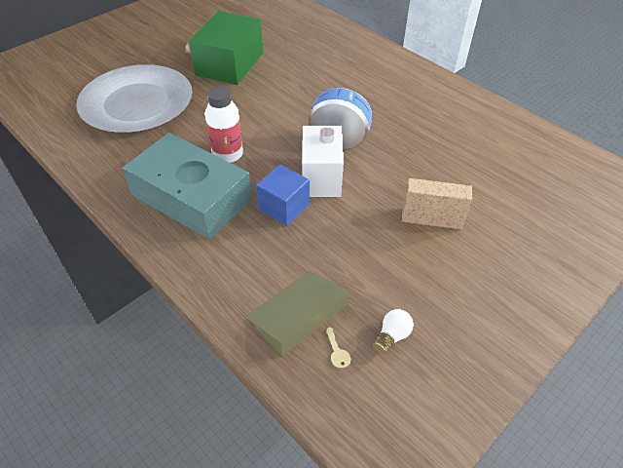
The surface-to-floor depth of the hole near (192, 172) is 8 mm.
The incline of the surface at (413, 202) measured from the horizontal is 90°.
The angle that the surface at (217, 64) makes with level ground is 90°.
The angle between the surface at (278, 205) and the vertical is 0°.
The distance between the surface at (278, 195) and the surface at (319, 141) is 98 mm.
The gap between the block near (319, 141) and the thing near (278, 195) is 7 mm.
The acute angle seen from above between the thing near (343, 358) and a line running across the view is 73°.
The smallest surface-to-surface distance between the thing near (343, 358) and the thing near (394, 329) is 26 mm.
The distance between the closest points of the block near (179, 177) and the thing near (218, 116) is 31 mm.
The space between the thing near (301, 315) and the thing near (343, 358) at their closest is 8 mm.
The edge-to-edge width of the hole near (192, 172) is 42 mm.
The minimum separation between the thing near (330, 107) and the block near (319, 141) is 17 mm.
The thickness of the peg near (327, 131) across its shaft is 19 mm.
